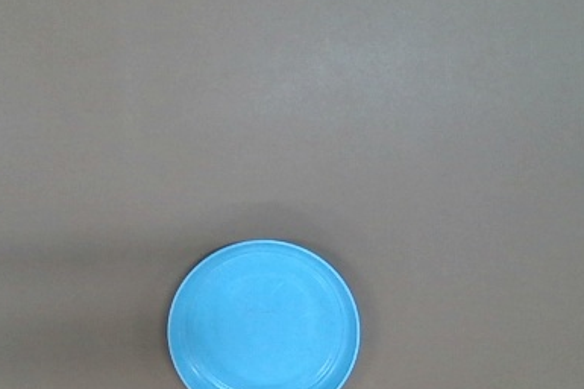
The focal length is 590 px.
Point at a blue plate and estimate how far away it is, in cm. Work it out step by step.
Location: (264, 330)
Opposite edges: (167, 332), (360, 332)
Apparent size = 360 - 167 = 193 px
Physical size ≈ 19.9 cm
Distance = focal length · physical size / apparent size = 590 · 19.9 / 193 = 60.8 cm
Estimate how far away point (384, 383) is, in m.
0.632
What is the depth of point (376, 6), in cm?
56.5
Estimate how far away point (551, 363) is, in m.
0.619
